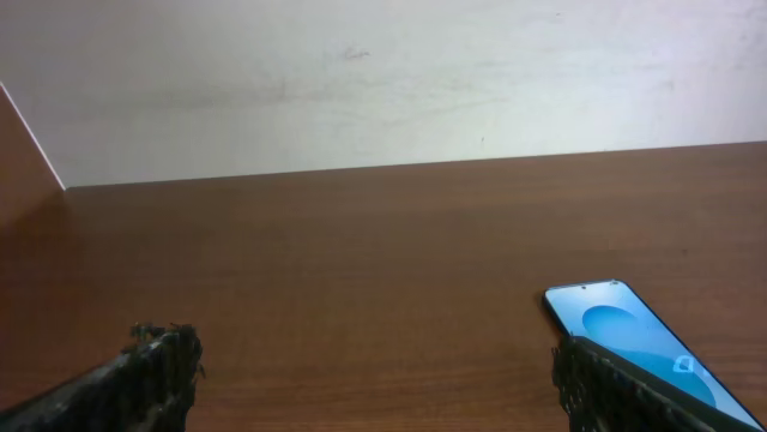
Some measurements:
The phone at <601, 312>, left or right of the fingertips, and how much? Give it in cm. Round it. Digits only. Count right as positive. 18
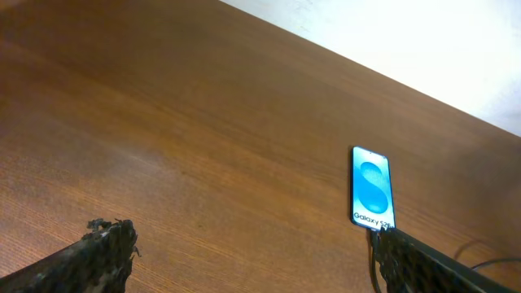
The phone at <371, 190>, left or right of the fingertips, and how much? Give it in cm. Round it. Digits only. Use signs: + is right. 19
